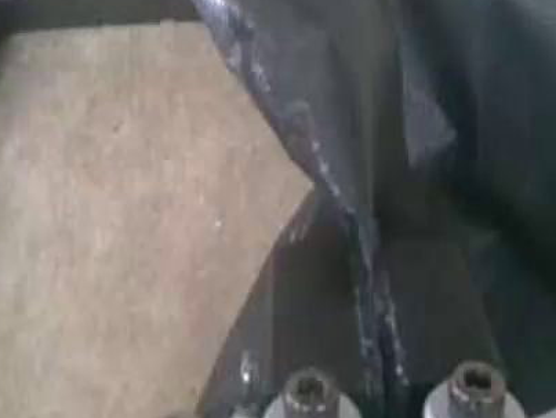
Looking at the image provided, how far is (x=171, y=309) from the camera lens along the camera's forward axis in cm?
61.8

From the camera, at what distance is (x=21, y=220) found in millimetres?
722

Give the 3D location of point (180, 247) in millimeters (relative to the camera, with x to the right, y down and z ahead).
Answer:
(-93, 28, 639)

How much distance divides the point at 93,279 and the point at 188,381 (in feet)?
0.48

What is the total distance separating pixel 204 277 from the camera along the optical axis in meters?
0.61

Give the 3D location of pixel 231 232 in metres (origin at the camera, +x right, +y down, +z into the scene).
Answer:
(-0.043, 0.016, 0.620)

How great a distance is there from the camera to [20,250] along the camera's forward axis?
27.95 inches

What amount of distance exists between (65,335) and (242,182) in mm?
205

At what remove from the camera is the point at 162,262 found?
64.2 centimetres

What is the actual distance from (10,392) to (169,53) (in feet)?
1.00

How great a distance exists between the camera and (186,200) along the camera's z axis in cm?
65.6

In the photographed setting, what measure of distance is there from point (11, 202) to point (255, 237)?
11.87 inches

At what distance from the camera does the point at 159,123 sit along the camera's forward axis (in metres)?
0.70

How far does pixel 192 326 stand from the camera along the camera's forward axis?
60.2 cm
